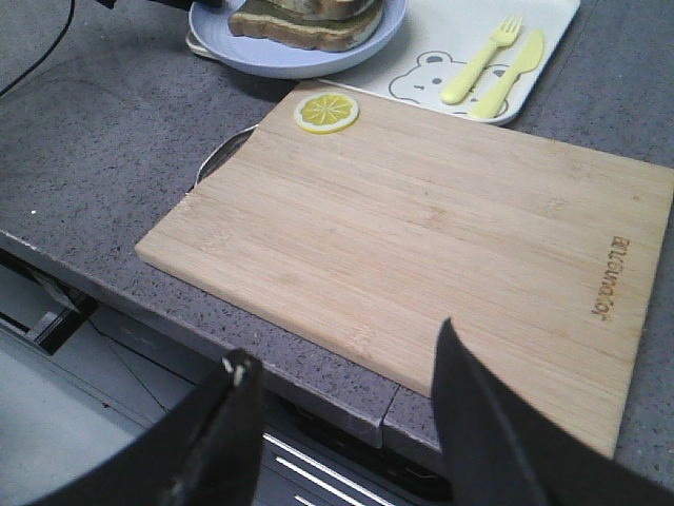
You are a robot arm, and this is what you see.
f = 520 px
Where's the cutting board at x=401, y=221 relative to the claw, left or right? Tell me briefly.
Right!

The cutting board at x=401, y=221: still ahead of the fingertips after they advance 20 centimeters in the direction they face? (Y/N)
Y

